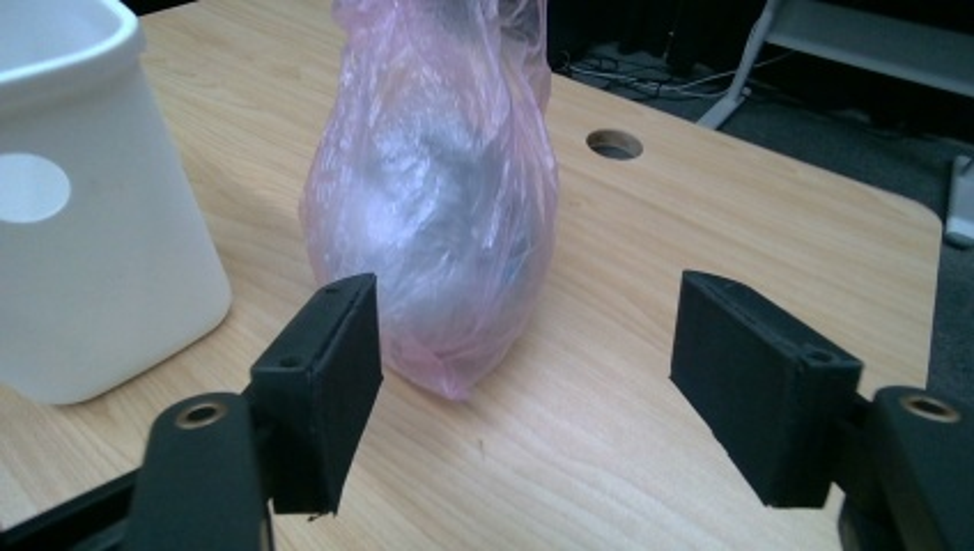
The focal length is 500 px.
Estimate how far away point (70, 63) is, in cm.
16.0
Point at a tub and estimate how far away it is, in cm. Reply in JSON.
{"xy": [86, 207], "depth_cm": 19.0}
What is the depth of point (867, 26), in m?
1.542
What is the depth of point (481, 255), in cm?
21.0
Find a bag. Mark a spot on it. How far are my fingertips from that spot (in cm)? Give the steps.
Where the fingertips would meet: at (525, 304), depth ≈ 11.2 cm
Bag: at (442, 193), depth ≈ 20.5 cm
Forward = object depth − fingertip depth = 20.5 − 11.2 = 9.3 cm
Right of the fingertips ≈ -2.7 cm
Down from the fingertips ≈ -4.0 cm
Straight-line distance = √(forward² + right² + down²) = √(9.3² + (-2.7)² + (-4.0)²) = 10.5 cm
